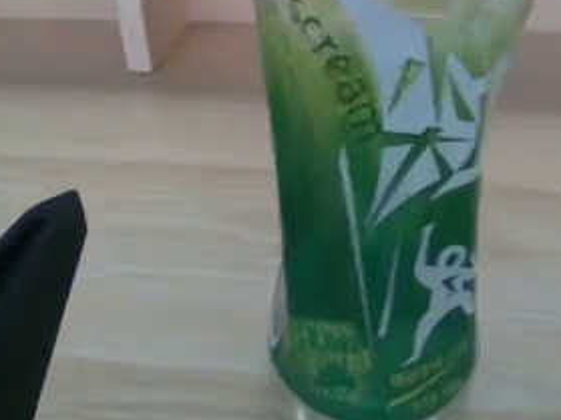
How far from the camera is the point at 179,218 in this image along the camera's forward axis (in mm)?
331

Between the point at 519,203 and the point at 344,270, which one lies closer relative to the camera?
the point at 344,270

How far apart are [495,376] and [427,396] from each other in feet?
0.174

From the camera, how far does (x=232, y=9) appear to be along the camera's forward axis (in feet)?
1.785

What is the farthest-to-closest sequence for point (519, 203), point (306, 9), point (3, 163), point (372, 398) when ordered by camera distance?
point (3, 163) > point (519, 203) > point (372, 398) > point (306, 9)

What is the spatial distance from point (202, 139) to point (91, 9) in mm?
255

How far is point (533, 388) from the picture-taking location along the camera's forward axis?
235mm

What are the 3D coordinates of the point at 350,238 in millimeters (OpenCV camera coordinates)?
(17, 7, 163)

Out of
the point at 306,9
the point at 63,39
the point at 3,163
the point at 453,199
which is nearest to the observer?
the point at 306,9

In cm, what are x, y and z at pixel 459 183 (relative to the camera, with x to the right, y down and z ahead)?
(4.2, -0.6, 15.6)

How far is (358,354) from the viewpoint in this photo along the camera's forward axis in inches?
7.43

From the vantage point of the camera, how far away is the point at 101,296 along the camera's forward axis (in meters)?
0.288

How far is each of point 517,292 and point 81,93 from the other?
1.052 ft

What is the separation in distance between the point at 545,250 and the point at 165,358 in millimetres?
174

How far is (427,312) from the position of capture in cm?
18.1

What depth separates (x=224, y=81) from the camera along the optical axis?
0.459 meters

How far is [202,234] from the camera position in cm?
31.9

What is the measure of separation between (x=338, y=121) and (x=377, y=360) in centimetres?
7.9

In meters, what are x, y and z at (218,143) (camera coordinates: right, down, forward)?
(-0.036, -0.038, 0.389)

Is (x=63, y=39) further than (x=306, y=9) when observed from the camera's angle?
Yes

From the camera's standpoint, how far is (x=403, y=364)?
19.0 cm

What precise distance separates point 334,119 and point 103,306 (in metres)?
0.175
